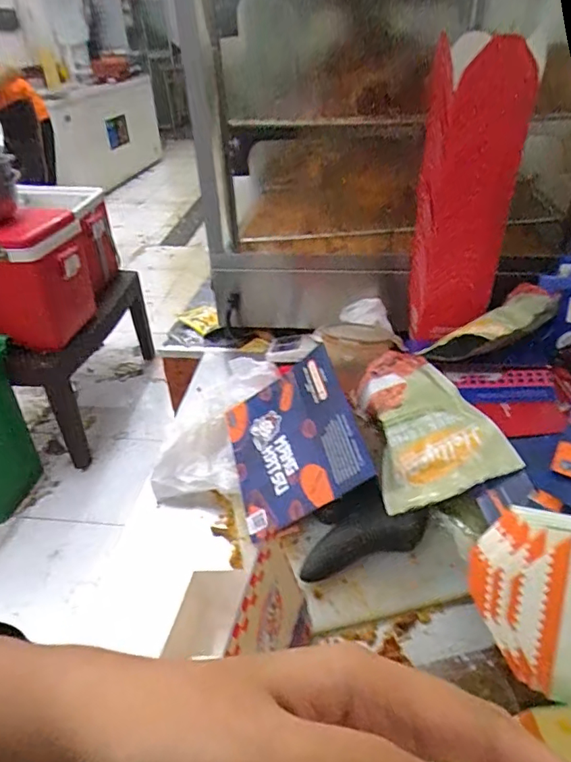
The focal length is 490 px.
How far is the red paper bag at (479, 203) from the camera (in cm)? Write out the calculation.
Endpoints: (487, 32), (444, 336)
Real size ≈ 39.7 cm
Apparent size = √((487 − 444)² + (336 − 32)²) = 307 px
Distance = focal length × real size ÷ apparent size = 490 × 39.7 ÷ 307 = 63.4 cm
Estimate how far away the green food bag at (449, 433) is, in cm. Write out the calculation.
Endpoints: (390, 351), (447, 500)
Real size ≈ 17.7 cm
Apparent size = √((447 − 390)² + (500 − 351)²) = 160 px
Distance = focal length × real size ÷ apparent size = 490 × 17.7 ÷ 160 = 54.2 cm
